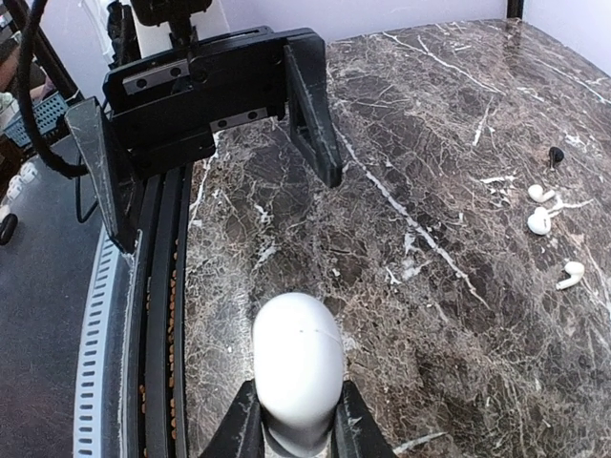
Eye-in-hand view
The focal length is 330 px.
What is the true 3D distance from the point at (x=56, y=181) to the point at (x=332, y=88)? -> ~0.503 m
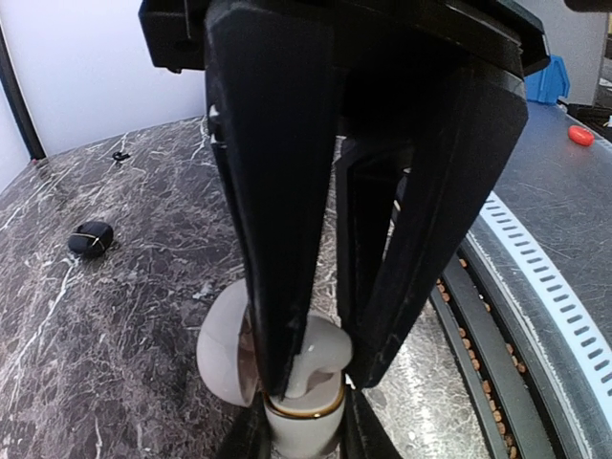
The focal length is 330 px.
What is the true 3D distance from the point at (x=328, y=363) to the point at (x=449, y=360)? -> ~0.149 m
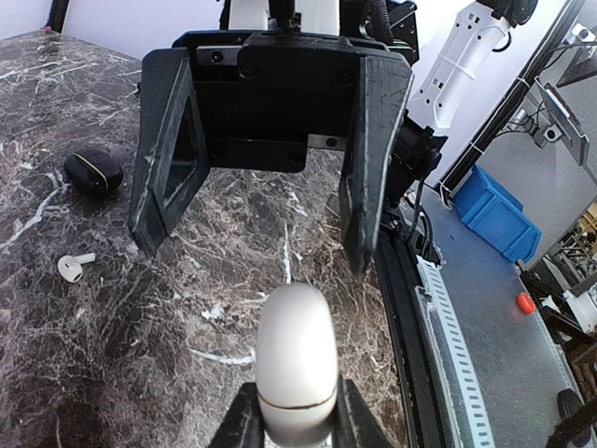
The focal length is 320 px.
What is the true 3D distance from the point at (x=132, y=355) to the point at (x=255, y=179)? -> ~0.255 m
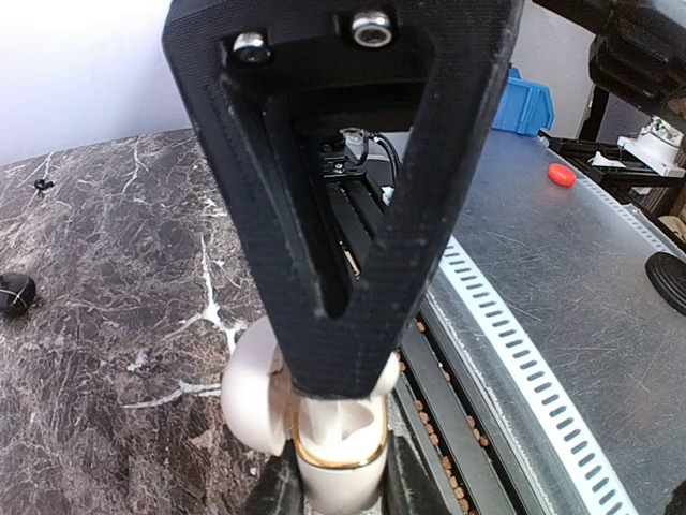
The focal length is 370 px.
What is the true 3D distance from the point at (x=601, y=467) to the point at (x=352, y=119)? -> ~0.270 m
